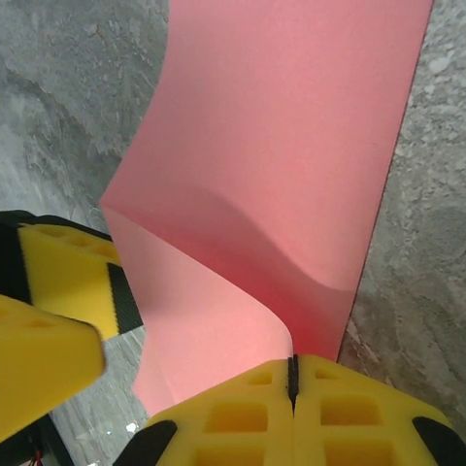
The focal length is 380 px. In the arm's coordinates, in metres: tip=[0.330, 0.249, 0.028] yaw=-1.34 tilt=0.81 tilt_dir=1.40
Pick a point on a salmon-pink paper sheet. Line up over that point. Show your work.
Salmon-pink paper sheet: pixel (241, 201)
Where the gripper would land: (326, 357)
Gap right in the image ~ -0.031 m
Gap up in the image ~ 0.042 m
Image right, in the arm's axes = (cos(yaw), sin(yaw)) = (cos(-1.34), sin(-1.34)) = (0.229, -0.973)
Image up, in the arm's axes = (-sin(yaw), cos(yaw)) = (0.973, 0.229)
Move = gap right * image right + gap up * image up = -0.031 * (0.229, -0.973) + 0.042 * (0.973, 0.229) = (0.034, 0.040) m
Target = tip + move = (0.330, 0.249) + (0.034, 0.040) = (0.364, 0.289) m
Length of the move = sqrt(0.034**2 + 0.040**2) = 0.052 m
Lined up already (within 0.02 m)? 0.052 >= 0.02, so no
